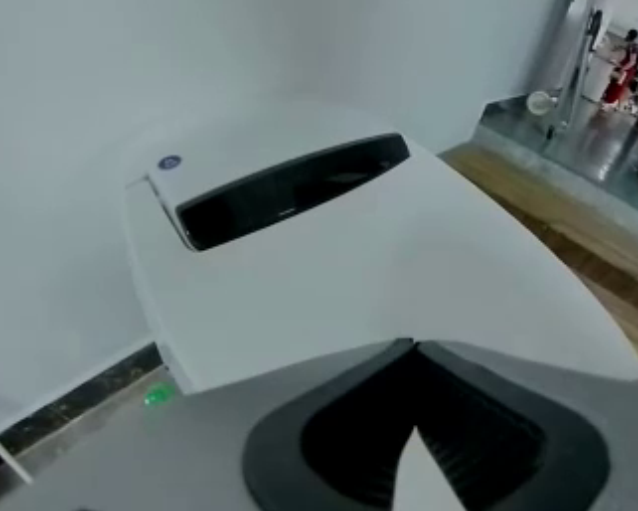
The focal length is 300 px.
Question: So how far is the toilet near column 360, row 259 from point column 424, row 0? Answer in millimetres.
Answer: 622mm.

Question: What depth would a depth sensor at the camera report for the toilet near column 360, row 259? Answer in millimetres.
Answer: 266mm.

Question: which one is more distant point column 547, row 42 or point column 561, row 193
Answer: Point column 547, row 42.

Question: Does point column 265, row 209 or point column 424, row 0 sit farther from the camera?
Answer: Point column 424, row 0.

Question: So which is further, point column 549, row 229 or point column 567, row 42?
Answer: Point column 567, row 42.

Question: Does the gap between the lens and point column 175, row 76 exceed 170mm?
Answer: Yes.

